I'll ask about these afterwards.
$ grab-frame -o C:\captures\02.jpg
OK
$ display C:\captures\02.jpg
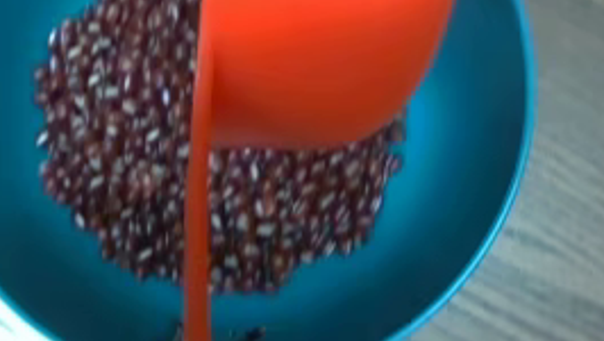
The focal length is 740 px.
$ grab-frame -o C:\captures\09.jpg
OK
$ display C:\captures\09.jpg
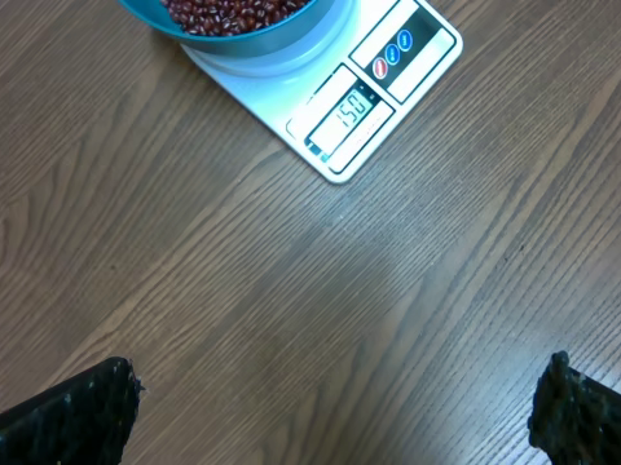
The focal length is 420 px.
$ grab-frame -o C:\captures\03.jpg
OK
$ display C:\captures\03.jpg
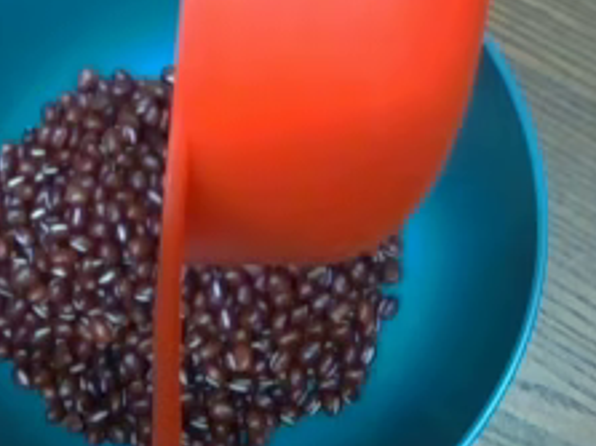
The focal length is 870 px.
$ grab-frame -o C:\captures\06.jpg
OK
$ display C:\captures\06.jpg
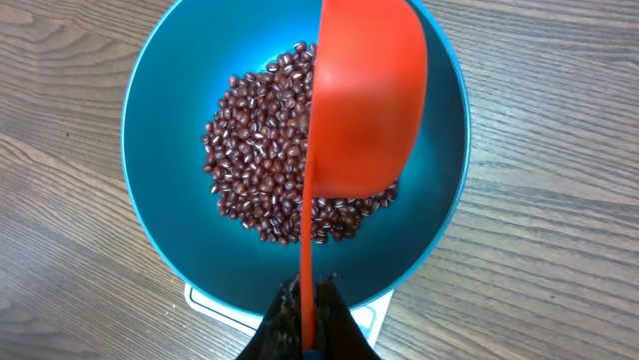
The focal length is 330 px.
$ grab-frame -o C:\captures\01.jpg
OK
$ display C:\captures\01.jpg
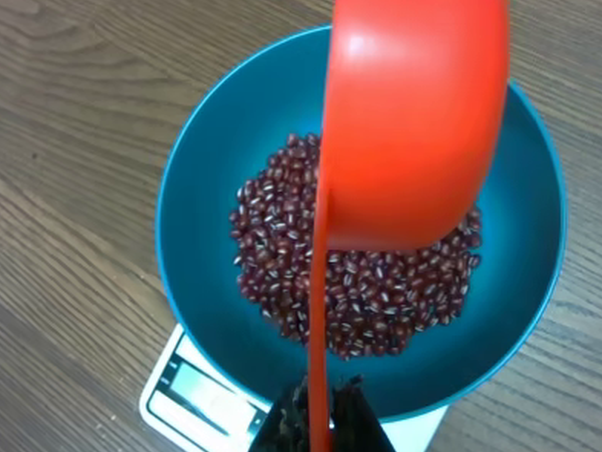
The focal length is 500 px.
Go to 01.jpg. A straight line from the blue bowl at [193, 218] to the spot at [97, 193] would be 5.7 inches long.
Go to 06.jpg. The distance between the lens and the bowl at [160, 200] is 6.9 inches.
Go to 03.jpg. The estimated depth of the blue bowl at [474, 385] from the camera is 8.0 inches.
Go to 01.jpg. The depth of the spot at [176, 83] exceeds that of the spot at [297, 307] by 4.3 inches.
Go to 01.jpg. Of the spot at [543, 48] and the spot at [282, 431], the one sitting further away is the spot at [543, 48].
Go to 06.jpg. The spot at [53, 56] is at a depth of 12.0 inches.
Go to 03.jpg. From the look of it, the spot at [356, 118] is 3.9 inches from the camera.
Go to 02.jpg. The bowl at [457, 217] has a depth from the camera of 8.5 inches.
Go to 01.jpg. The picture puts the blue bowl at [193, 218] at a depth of 9.3 inches.
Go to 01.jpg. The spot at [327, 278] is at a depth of 9.7 inches.
